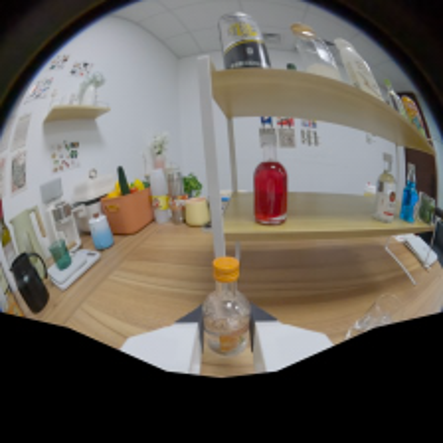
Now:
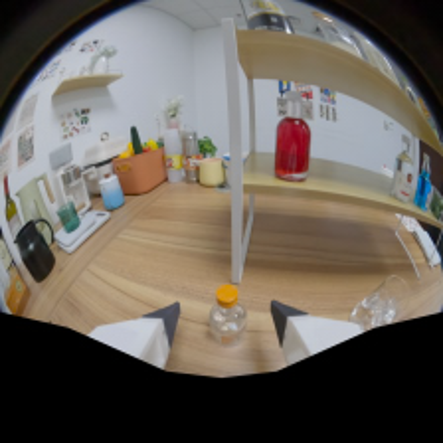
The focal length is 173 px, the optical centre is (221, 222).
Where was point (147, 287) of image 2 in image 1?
[140, 328]
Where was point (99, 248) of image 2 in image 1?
[91, 288]
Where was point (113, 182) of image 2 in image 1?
[102, 222]
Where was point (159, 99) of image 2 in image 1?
[145, 136]
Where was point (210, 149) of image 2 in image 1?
[196, 186]
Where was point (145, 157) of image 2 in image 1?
[132, 197]
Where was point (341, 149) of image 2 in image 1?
[324, 173]
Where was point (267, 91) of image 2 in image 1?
[250, 123]
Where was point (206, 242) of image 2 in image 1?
[195, 283]
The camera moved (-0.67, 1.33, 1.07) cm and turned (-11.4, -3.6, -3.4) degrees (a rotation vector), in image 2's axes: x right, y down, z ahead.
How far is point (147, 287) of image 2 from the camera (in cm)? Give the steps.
In image 1: (140, 328)
Lens distortion: too large to triangulate
Depth by eye ≈ 24.8 cm
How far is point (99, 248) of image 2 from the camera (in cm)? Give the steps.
In image 1: (91, 288)
Lens distortion: too large to triangulate
Depth by eye ≈ 33.3 cm
